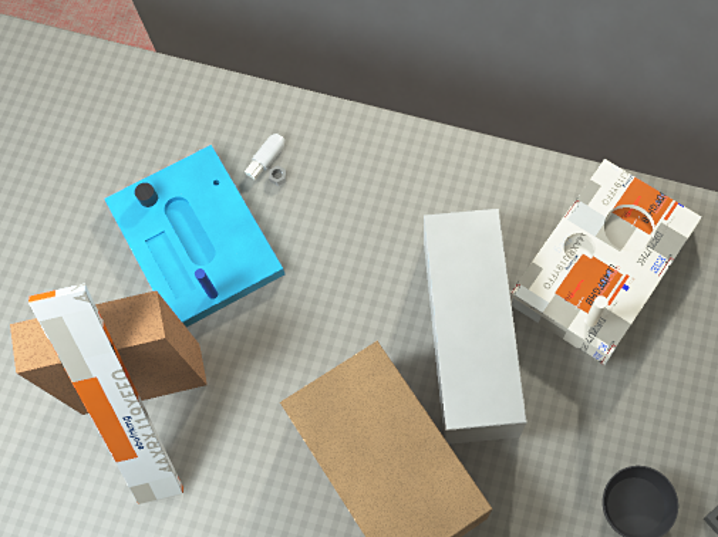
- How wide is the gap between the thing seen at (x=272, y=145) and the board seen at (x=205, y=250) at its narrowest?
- approx. 1.6 centimeters
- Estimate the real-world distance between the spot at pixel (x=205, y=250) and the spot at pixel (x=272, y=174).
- approx. 10.2 centimeters
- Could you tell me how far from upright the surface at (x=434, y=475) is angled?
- approx. 90°
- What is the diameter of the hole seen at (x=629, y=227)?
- approx. 4.8 centimeters
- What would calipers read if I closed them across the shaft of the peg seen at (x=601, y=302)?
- approx. 1.1 centimeters
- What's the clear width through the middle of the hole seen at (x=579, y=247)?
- approx. 3.0 centimeters
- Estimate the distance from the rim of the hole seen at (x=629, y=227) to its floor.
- approx. 0.7 centimeters
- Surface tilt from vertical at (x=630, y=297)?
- approx. 90°
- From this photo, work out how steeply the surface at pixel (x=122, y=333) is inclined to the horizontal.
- approx. 0°
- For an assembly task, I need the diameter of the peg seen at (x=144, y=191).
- approx. 1.9 centimeters
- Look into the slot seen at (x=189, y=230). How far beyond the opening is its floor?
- approx. 0.8 centimeters
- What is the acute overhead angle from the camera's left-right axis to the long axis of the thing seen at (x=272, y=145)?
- approx. 56°
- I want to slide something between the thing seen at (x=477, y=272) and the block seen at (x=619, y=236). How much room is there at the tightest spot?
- approx. 0.5 centimeters
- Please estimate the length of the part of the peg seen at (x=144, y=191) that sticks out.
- approx. 1.6 centimeters
